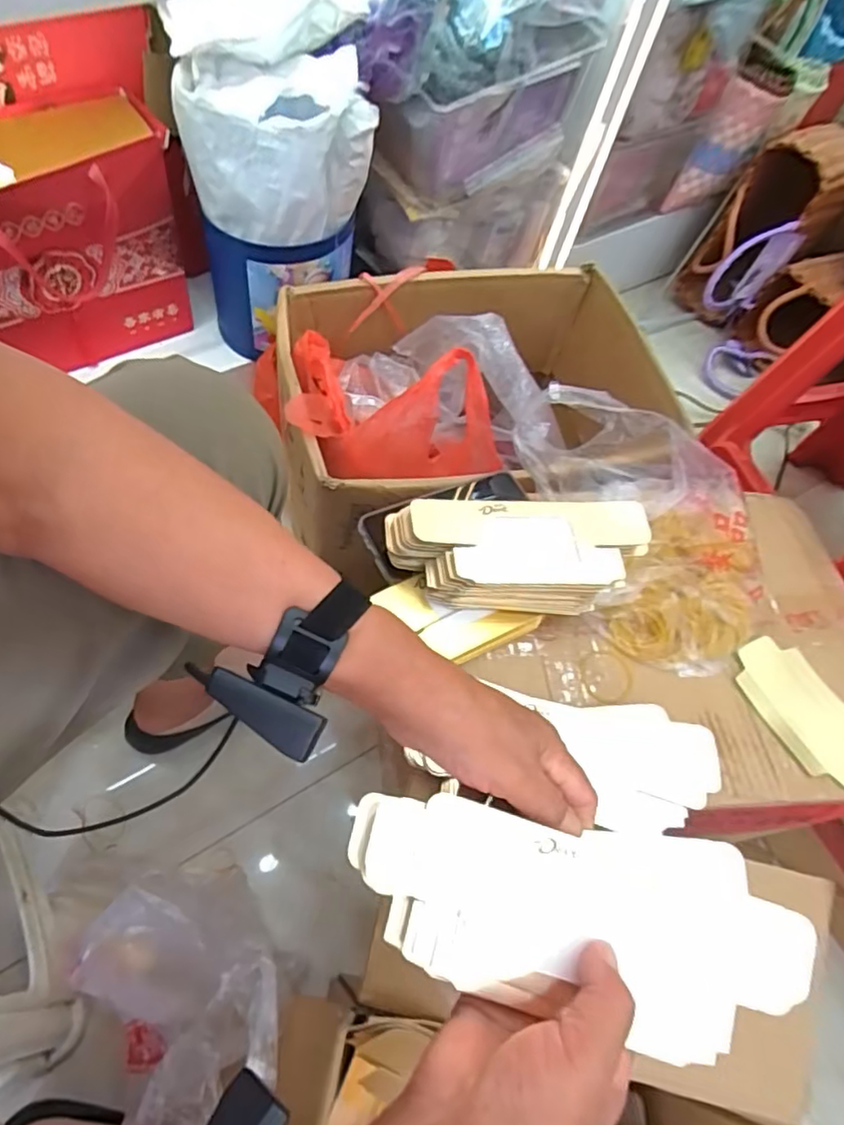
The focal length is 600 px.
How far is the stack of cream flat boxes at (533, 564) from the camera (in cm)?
50.5
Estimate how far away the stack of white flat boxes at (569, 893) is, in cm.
32.0
